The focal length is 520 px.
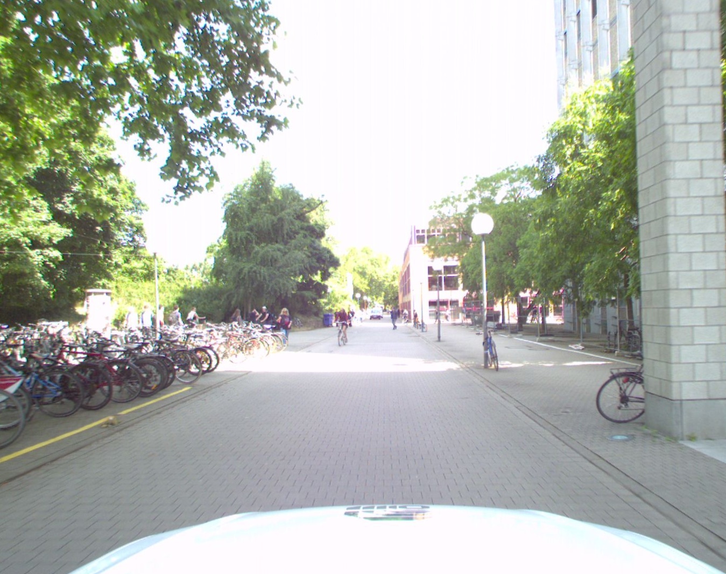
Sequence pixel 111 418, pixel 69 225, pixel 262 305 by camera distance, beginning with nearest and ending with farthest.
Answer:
pixel 111 418 → pixel 69 225 → pixel 262 305

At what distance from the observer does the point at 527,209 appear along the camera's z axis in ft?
90.9

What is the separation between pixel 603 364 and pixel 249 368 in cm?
933

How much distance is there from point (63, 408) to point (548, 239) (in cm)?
1179

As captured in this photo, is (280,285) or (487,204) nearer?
(280,285)

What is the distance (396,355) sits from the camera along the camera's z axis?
18.5 meters

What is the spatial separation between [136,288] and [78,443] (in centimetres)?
2991

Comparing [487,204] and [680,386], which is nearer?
[680,386]

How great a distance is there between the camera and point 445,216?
4495 cm

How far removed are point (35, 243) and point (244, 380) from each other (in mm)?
17140

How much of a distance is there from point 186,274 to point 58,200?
22416 millimetres

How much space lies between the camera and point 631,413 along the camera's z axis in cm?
701

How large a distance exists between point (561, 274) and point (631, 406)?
10924 mm

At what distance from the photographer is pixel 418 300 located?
204 feet

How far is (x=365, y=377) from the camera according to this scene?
12.4 metres

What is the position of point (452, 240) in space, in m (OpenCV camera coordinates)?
(7.45, -3.75, 43.12)

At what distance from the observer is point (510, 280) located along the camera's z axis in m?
28.7

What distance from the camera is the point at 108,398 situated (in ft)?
28.1

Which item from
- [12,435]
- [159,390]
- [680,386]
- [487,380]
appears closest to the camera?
[680,386]

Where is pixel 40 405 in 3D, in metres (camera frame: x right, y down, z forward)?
(-5.13, 1.88, 8.42)

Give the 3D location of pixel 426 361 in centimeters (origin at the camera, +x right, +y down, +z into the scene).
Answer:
(197, 228, 1599)

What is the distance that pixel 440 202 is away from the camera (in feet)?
148
